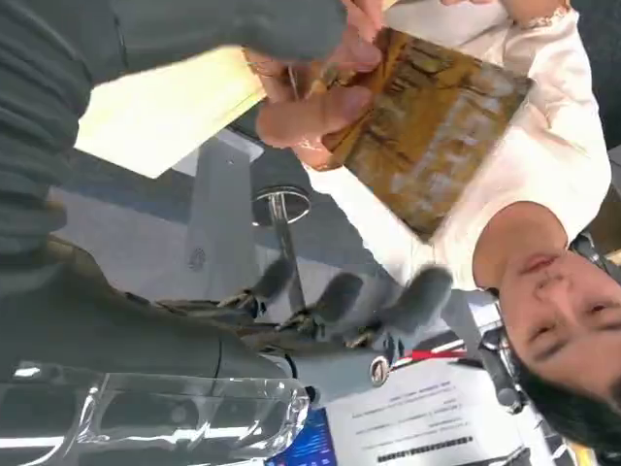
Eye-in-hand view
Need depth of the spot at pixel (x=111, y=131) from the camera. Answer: 58.7 centimetres
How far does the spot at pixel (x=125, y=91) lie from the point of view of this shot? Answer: 53.1 centimetres
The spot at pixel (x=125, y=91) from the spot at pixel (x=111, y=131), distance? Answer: 7.8 centimetres
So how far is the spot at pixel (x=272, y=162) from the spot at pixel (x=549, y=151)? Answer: 144.1 centimetres
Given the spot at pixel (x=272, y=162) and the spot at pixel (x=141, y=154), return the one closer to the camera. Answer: the spot at pixel (x=141, y=154)
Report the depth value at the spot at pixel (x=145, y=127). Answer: 59.3 centimetres
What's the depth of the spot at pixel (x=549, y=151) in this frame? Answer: 58.4 centimetres
